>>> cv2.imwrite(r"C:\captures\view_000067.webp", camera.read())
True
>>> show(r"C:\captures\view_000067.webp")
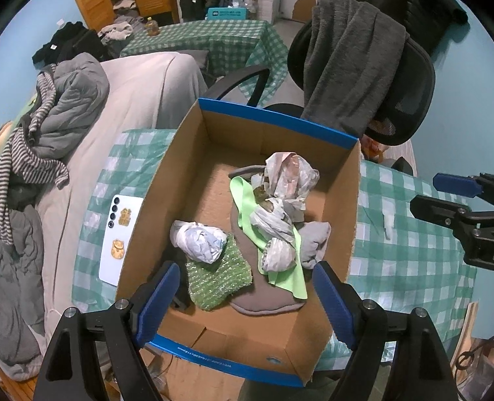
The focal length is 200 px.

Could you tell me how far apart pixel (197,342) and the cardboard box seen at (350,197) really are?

255 mm

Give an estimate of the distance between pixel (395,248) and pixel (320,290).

301 mm

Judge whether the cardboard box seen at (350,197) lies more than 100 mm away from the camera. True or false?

true

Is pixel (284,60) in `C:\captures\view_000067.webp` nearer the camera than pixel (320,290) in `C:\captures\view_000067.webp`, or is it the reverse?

pixel (320,290) in `C:\captures\view_000067.webp`

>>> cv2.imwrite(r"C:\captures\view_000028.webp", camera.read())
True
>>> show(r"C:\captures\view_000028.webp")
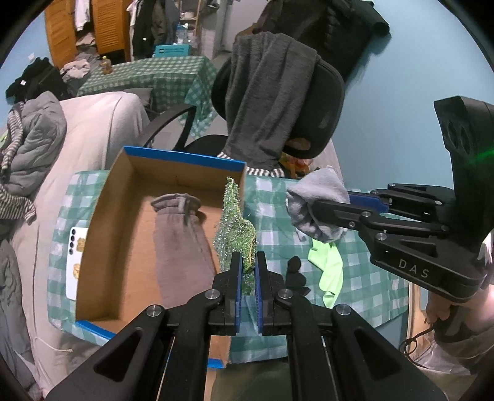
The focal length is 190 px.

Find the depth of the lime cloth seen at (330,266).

365 mm

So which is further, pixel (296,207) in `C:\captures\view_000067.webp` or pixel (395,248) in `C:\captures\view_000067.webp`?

pixel (395,248) in `C:\captures\view_000067.webp`

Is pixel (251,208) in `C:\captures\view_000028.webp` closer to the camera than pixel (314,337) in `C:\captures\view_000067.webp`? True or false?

false

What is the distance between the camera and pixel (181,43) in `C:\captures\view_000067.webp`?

1052 mm

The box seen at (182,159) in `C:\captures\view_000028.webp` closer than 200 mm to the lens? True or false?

false

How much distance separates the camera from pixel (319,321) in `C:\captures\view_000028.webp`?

64 mm

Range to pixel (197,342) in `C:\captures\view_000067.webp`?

193 mm

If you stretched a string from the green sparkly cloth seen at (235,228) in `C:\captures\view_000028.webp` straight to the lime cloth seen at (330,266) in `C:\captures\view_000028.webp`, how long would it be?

320 mm

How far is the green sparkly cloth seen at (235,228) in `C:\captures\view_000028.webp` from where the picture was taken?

133 mm

